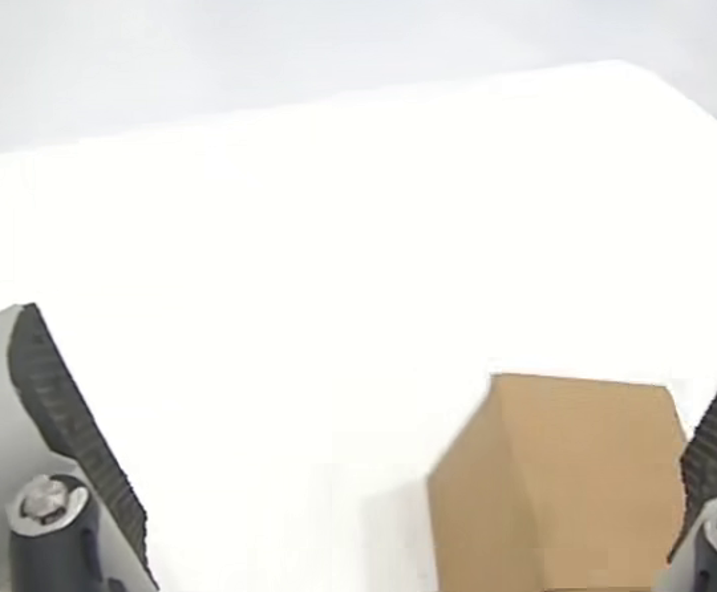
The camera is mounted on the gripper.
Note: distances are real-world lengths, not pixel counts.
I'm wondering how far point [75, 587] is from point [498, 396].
roughly 17.7 centimetres
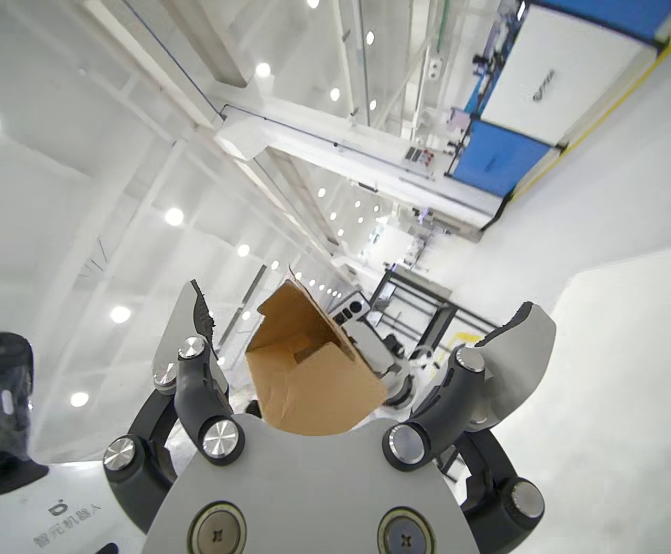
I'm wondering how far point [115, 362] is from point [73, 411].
roughly 79.2 centimetres
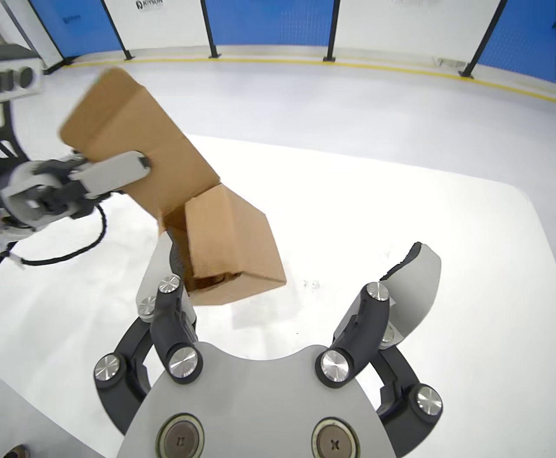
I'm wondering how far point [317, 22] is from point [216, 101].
roughly 139.7 centimetres
